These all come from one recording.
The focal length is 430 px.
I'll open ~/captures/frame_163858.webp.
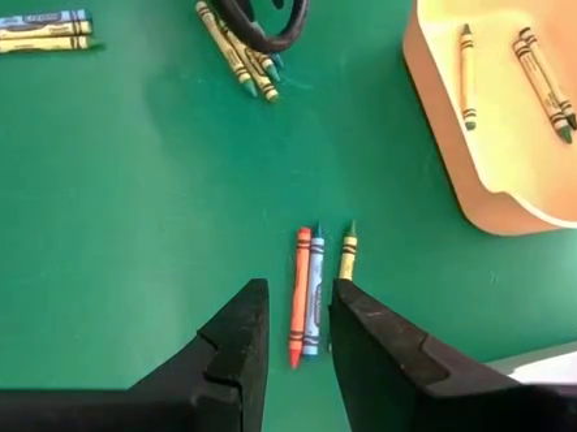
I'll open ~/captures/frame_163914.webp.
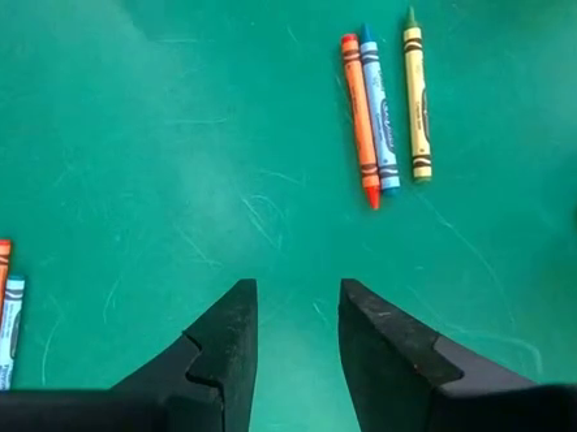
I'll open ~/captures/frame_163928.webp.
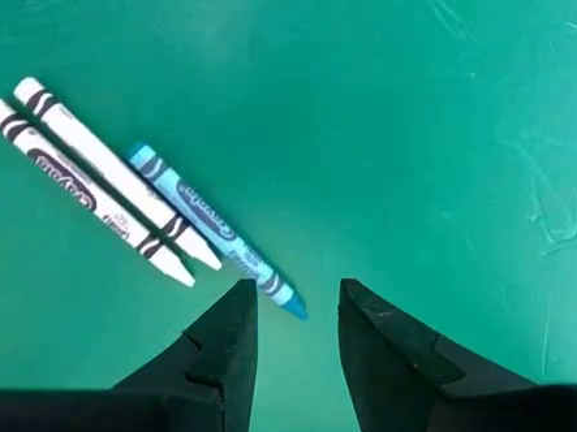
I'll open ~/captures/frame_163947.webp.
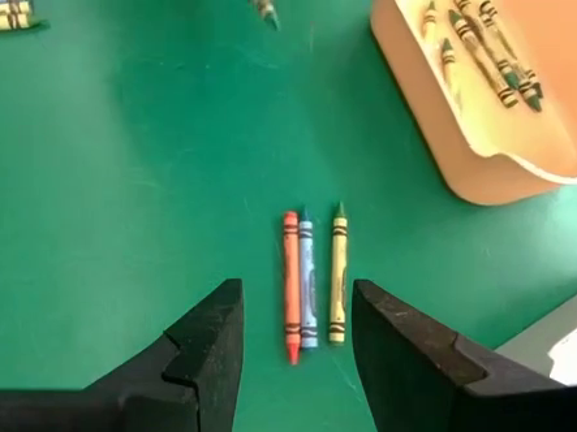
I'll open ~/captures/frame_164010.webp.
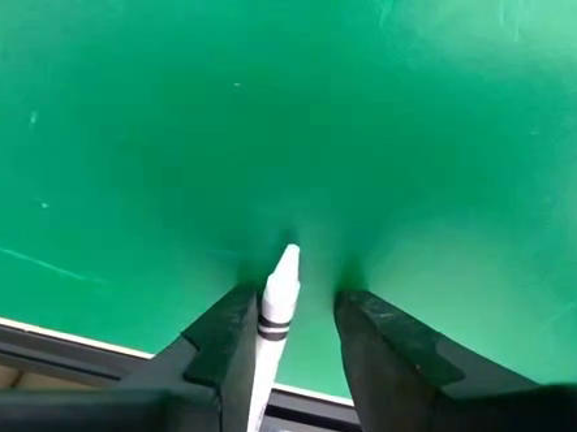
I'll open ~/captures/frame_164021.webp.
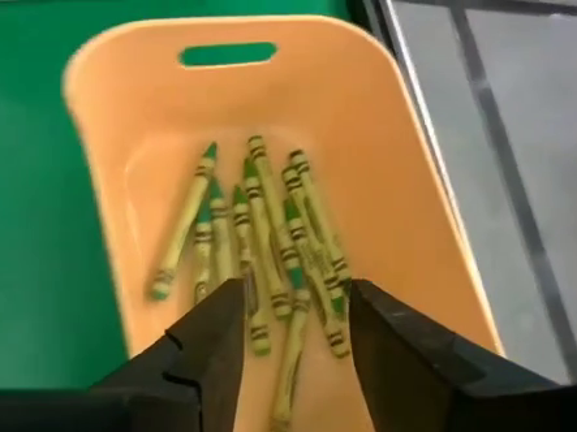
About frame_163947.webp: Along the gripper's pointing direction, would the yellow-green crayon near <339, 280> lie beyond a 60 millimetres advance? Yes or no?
yes

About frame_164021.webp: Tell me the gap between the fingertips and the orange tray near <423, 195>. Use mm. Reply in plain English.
Distance is 109 millimetres.

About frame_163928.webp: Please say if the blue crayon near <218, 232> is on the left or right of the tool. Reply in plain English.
It's left for the blue crayon near <218, 232>.

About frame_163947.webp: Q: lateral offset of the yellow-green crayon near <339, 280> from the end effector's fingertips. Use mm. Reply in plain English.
Should be 34 millimetres right.

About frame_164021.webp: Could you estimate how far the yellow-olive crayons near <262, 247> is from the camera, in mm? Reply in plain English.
Depth: 228 millimetres.

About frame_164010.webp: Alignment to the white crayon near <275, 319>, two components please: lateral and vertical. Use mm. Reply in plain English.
Move 8 millimetres left and 3 millimetres down.

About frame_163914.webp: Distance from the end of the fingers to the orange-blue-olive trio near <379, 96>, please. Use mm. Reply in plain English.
It's 147 millimetres.

